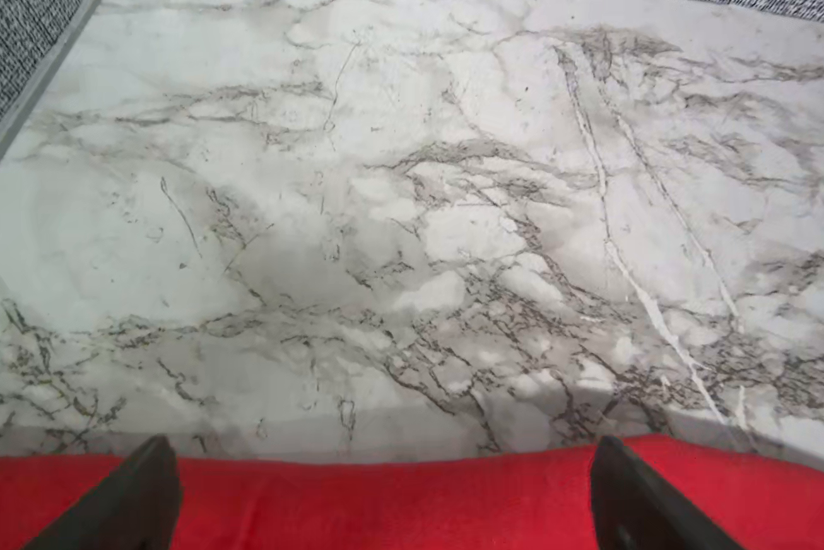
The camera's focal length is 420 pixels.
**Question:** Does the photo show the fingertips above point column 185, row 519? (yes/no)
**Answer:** Yes

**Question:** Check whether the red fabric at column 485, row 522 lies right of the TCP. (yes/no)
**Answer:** Yes

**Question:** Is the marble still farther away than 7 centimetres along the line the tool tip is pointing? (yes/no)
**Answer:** Yes

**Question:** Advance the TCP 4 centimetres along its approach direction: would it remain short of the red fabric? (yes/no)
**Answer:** No

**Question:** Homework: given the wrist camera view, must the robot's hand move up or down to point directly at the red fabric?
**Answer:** Down

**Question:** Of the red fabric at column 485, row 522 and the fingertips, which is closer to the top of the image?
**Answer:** The fingertips

